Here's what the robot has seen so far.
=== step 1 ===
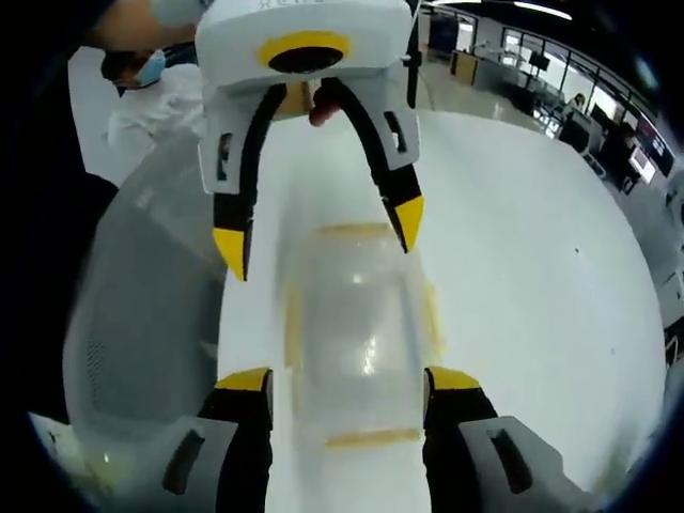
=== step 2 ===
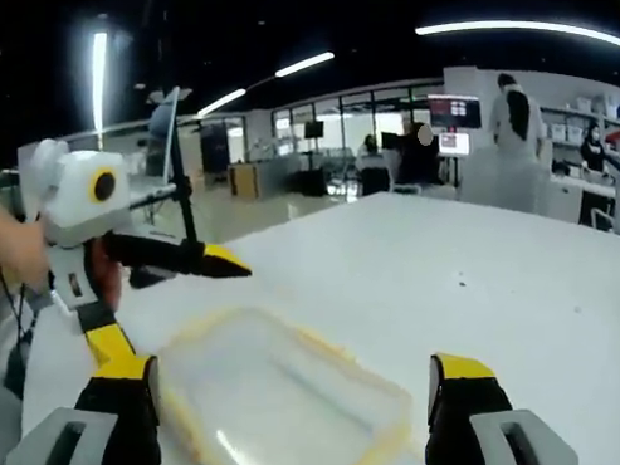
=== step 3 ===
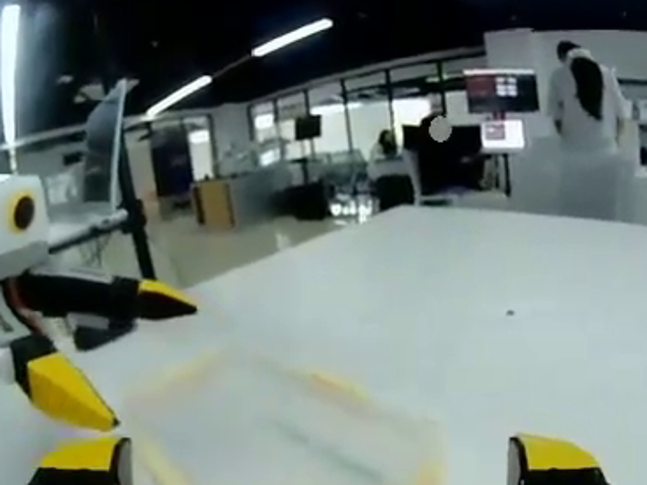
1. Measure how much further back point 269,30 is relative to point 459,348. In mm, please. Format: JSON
{"result_mm": 3902}
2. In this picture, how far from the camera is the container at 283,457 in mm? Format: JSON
{"result_mm": 240}
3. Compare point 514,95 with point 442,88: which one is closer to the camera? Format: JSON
{"result": "point 514,95"}
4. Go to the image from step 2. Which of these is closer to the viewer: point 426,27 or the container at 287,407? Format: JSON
{"result": "container at 287,407"}
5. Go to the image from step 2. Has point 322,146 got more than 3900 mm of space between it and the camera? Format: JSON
{"result": true}
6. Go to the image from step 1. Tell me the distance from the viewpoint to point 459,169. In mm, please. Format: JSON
{"result_mm": 362}
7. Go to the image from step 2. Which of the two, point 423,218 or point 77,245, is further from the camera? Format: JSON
{"result": "point 423,218"}
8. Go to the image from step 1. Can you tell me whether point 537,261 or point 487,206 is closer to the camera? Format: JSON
{"result": "point 537,261"}
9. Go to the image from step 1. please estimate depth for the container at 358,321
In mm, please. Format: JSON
{"result_mm": 240}
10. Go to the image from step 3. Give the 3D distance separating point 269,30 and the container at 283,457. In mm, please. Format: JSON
{"result_mm": 5014}
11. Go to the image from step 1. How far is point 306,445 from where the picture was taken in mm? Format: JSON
{"result_mm": 175}
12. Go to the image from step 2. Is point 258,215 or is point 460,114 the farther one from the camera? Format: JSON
{"result": "point 258,215"}
